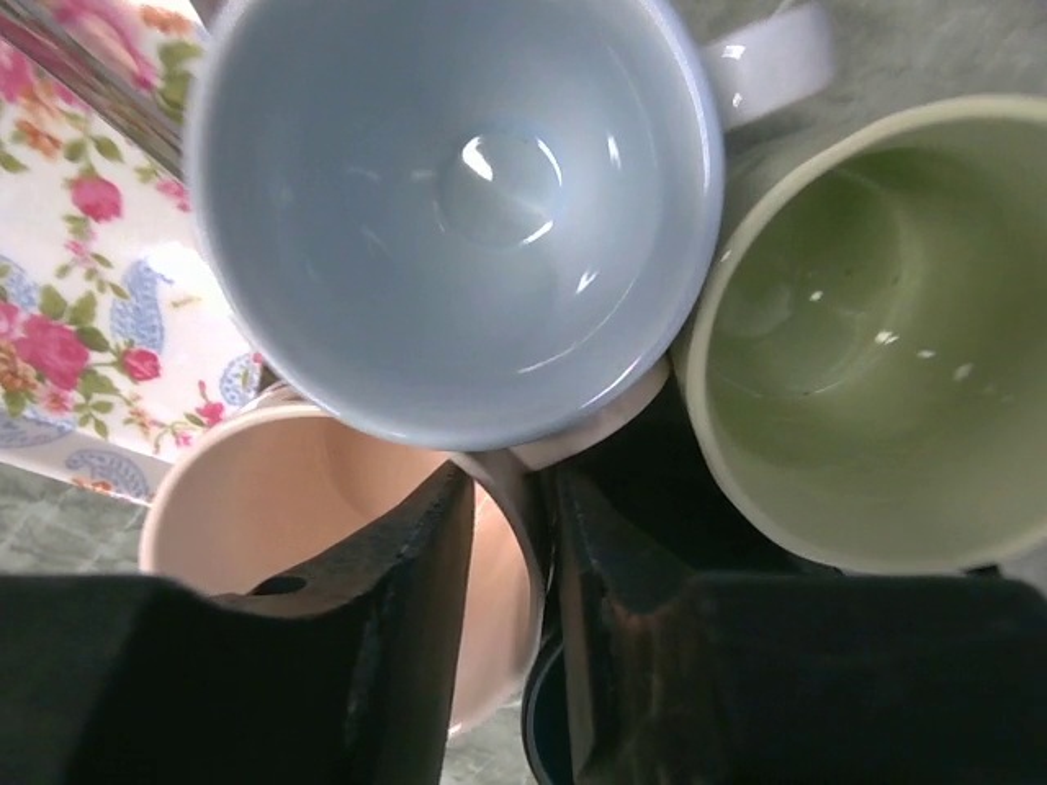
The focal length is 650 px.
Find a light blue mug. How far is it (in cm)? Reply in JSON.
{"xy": [455, 197], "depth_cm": 14.1}
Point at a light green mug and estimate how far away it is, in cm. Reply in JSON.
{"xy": [859, 355], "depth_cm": 19.5}
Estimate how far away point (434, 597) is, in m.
0.100
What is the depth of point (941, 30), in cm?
17.2
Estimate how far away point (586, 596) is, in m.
0.072
